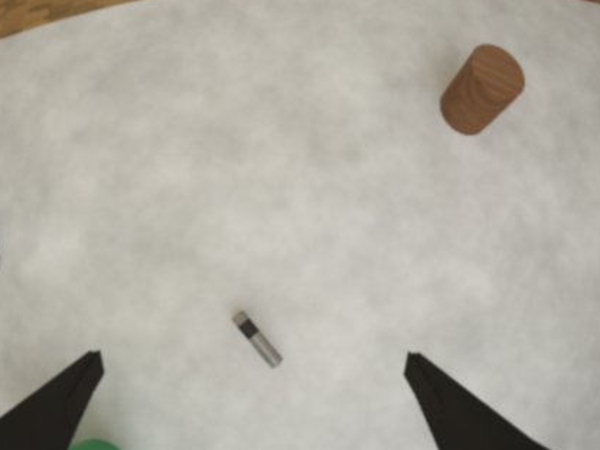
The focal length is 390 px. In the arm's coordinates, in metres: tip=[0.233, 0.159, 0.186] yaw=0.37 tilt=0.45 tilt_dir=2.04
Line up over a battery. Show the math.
Battery: at (257, 339)
Going straight down, the gripper lands at: (264, 337)
Gap right in the picture ≈ -0.005 m
Gap up in the picture ≈ -0.001 m
Picture right, in the arm's axes = (cos(yaw), sin(yaw)) = (cos(0.37), sin(0.37)) = (0.932, 0.362)
Picture up, in the arm's axes = (-sin(yaw), cos(yaw)) = (-0.362, 0.932)
Move = gap right · picture right + gap up · picture up = -0.005 · (0.932, 0.362) + (-0.001) · (-0.362, 0.932) = (-0.004, -0.003) m
Target = tip + move = (0.233, 0.159) + (-0.004, -0.003) = (0.229, 0.156) m
Distance to move = √((-0.004)² + (-0.003)²) = 0.005 m
Already lined up (within 0.02 m)? 0.005 < 0.02, so yes
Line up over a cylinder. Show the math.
Cylinder: at (482, 90)
Going straight down, the gripper lands at: (264, 337)
Gap right in the picture ≈ 0.154 m
Gap up in the picture ≈ 0.157 m
Picture right, in the arm's axes = (cos(yaw), sin(yaw)) = (cos(0.37), sin(0.37)) = (0.932, 0.362)
Picture up, in the arm's axes = (-sin(yaw), cos(yaw)) = (-0.362, 0.932)
Move = gap right · picture right + gap up · picture up = 0.154 · (0.932, 0.362) + 0.157 · (-0.362, 0.932) = (0.087, 0.202) m
Target = tip + move = (0.233, 0.159) + (0.087, 0.202) = (0.320, 0.361) m
Distance to move = √(0.087² + 0.202²) = 0.220 m
Already lined up (within 0.02 m)? 0.220 ≥ 0.02, so no
